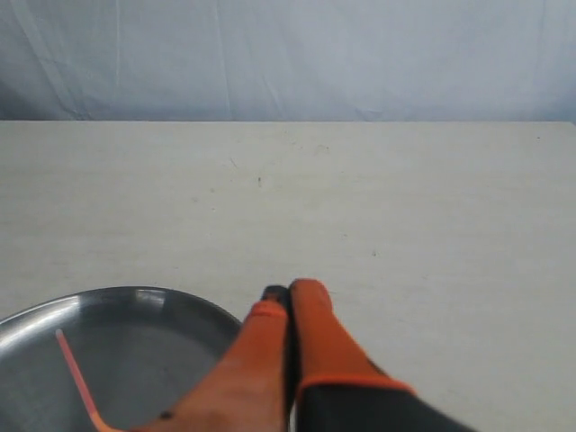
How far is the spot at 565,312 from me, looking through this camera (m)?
Its depth is about 0.353 m.
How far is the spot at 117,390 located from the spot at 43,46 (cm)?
About 55.7 cm, straight-line.
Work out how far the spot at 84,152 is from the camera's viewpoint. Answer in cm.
Roughly 59.5 cm.
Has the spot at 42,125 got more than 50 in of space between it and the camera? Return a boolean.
False
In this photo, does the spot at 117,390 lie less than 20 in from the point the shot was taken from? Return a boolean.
True
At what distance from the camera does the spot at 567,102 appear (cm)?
65.4 cm from the camera.
